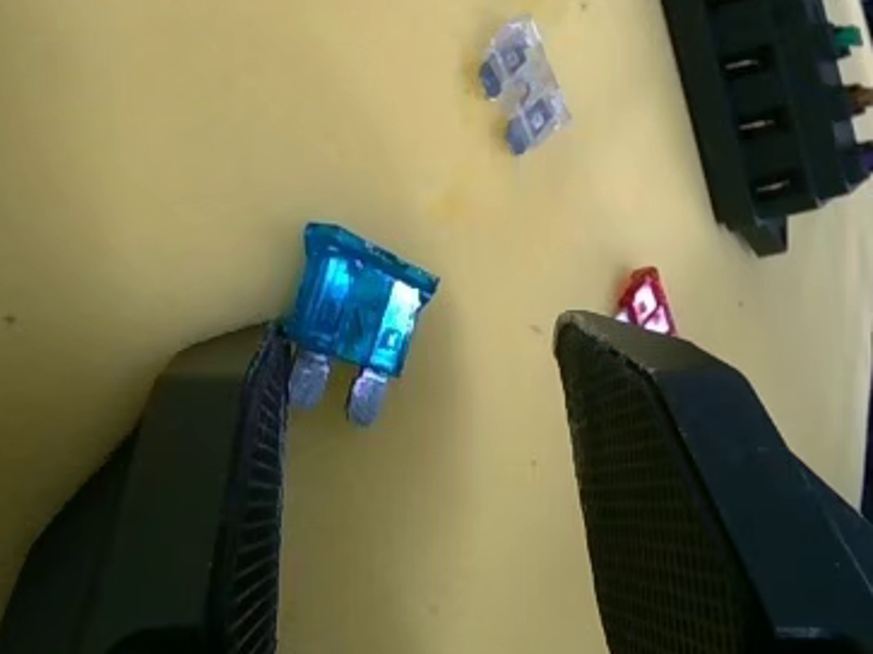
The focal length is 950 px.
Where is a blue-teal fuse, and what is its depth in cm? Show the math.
Pixel: (364, 296)
Endpoints: (308, 404), (375, 247)
Span in the image = √((375 - 308)² + (404 - 247)²) = 171 px
Physical span ≈ 1.9 cm
Distance from the camera = focal length · physical span / span in the image = 950 · 1.9 / 171 = 10.6 cm
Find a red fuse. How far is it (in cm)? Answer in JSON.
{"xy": [648, 304], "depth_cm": 16.8}
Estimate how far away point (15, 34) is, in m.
0.083
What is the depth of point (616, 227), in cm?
17.9
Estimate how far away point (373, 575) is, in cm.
10.1
